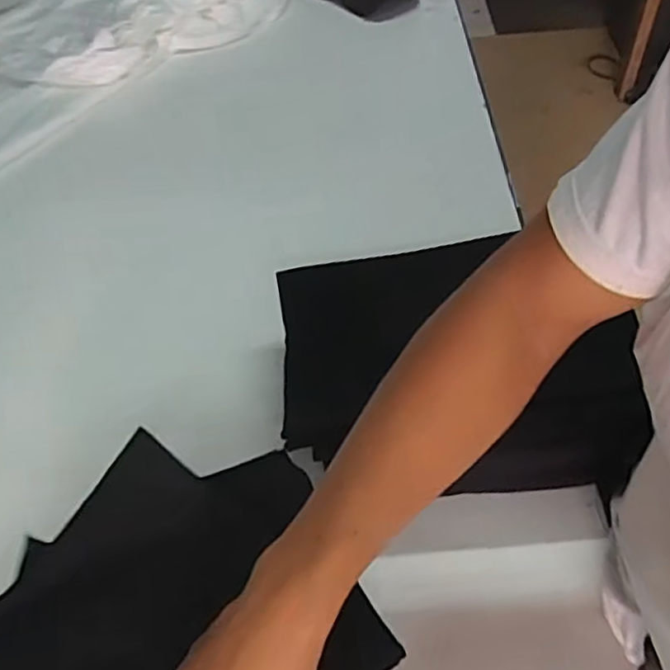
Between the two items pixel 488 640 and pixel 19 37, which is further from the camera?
pixel 19 37

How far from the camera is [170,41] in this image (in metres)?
1.067

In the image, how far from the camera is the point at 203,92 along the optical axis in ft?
3.472

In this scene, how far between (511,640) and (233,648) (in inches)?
11.91

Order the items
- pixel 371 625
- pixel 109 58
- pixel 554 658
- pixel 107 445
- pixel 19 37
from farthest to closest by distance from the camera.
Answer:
pixel 19 37, pixel 109 58, pixel 107 445, pixel 554 658, pixel 371 625

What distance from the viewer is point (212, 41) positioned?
3.544 ft

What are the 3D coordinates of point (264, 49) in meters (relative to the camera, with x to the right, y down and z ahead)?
(-0.119, -0.484, 1.087)

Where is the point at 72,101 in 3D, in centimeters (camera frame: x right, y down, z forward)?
(-41.5, -36.8, 101.6)

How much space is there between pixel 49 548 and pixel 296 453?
202 mm

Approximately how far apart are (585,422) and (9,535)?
1.790 feet

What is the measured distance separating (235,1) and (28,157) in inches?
17.09

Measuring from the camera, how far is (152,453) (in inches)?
21.30

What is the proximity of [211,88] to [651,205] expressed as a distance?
89.1 cm

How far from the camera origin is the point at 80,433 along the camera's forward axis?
2.195 feet

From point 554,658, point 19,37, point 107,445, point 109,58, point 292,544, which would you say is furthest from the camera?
point 19,37

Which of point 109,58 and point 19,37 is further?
point 19,37

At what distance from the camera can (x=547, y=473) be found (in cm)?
60.5

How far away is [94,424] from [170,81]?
2.067 feet

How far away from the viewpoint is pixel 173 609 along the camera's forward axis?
18.26 inches

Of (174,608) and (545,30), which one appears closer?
(174,608)

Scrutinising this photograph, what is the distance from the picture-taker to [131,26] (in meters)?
1.033

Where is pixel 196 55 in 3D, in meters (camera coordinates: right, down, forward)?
(-0.231, -0.466, 1.072)

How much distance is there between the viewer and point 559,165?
6.948 feet
